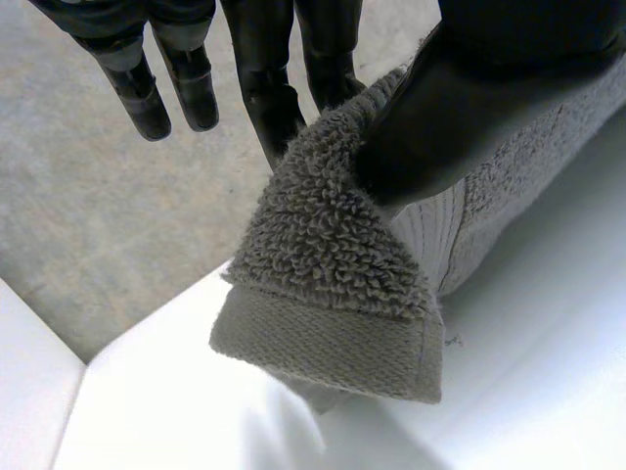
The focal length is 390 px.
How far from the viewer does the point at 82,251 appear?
1.980ft

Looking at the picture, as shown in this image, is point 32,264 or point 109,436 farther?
point 32,264

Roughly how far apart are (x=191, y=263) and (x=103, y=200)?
17.3 cm

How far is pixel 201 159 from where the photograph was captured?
65.2 cm

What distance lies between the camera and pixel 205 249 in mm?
678

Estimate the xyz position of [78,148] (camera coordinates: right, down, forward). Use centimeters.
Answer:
(-35.8, -13.7, 58.0)

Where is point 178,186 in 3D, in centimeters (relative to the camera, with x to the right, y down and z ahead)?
(-22.8, -8.7, 64.4)

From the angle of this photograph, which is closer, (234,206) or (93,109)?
(93,109)

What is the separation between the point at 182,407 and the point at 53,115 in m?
0.47

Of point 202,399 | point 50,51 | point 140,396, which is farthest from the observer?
point 50,51

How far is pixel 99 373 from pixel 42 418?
116 millimetres

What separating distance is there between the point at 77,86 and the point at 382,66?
538mm

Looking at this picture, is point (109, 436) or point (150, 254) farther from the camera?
point (150, 254)

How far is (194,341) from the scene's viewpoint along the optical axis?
0.48m

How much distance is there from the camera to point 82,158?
1.915ft

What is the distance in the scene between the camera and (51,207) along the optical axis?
1.896 ft

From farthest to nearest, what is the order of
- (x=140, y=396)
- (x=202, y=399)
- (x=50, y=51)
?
(x=50, y=51) → (x=140, y=396) → (x=202, y=399)

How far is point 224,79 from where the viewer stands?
0.65 metres

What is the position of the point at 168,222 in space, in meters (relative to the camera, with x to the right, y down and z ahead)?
(-0.245, -0.026, 0.648)

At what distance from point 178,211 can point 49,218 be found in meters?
0.19

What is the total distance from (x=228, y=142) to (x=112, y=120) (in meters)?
0.18

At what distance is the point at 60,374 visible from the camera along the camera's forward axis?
529mm

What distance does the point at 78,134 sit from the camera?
0.58 metres
